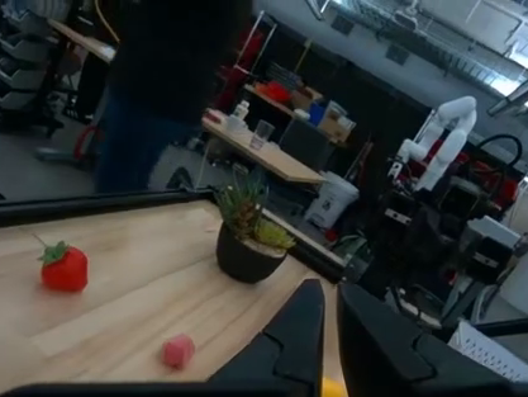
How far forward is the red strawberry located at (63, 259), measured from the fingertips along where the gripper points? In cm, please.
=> 22.7 cm
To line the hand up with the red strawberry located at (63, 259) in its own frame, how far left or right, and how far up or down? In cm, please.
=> 21.0 cm to the left, 8.7 cm down
